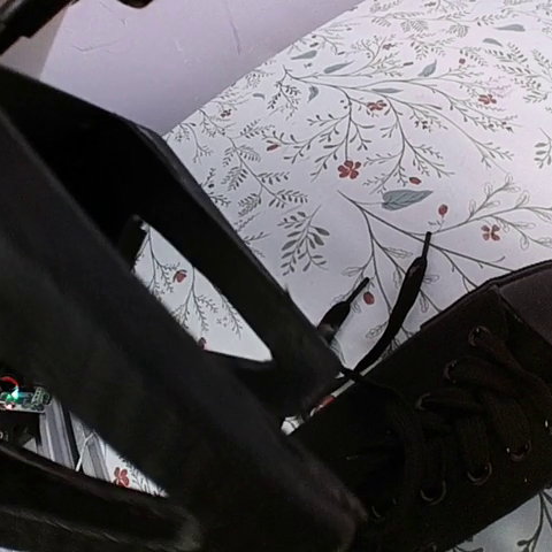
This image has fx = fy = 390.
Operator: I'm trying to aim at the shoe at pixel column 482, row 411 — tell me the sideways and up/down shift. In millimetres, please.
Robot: right 77 millimetres, up 2 millimetres
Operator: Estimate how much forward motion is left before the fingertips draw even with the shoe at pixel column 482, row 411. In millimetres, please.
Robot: 14 millimetres
